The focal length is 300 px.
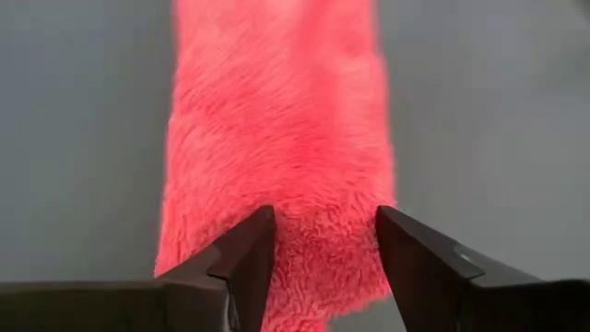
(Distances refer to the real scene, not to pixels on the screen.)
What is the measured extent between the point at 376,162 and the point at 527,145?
0.205 m

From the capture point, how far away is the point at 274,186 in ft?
0.357

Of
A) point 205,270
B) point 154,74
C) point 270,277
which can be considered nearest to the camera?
point 205,270

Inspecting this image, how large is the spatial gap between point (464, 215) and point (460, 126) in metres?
0.070

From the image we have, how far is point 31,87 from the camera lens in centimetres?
11.3

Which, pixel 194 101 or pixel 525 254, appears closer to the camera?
pixel 194 101

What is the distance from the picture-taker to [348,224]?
0.353 feet

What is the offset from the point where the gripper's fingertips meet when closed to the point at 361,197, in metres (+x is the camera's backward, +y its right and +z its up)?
(-0.001, 0.014, 0.008)

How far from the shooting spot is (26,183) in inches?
4.06

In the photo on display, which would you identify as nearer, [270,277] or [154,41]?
[270,277]

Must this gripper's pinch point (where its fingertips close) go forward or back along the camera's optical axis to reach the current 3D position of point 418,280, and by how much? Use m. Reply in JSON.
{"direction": "back", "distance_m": 0.035}

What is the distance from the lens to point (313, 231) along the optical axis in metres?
0.107

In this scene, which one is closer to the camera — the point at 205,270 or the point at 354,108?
the point at 205,270

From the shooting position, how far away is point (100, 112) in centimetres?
12.0

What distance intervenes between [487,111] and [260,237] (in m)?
0.239

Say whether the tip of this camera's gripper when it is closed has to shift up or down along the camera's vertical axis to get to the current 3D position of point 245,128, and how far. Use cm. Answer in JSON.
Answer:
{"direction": "up", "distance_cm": 3.4}

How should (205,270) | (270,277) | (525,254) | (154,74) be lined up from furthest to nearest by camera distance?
1. (525,254)
2. (154,74)
3. (270,277)
4. (205,270)

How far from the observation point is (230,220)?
4.10 inches

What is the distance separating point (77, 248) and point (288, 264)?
74mm

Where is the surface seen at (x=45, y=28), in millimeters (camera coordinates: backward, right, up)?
(-121, -103, 58)

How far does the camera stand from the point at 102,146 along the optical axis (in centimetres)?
11.7

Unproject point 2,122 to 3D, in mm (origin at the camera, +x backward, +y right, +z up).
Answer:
(-105, -105, 17)

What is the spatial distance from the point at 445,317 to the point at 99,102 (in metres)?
0.140

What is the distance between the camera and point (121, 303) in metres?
0.035

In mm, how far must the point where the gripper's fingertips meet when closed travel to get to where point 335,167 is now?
20

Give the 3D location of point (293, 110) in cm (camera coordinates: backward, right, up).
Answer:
(-11.5, -0.2, 2.3)

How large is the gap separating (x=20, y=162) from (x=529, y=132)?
327 mm
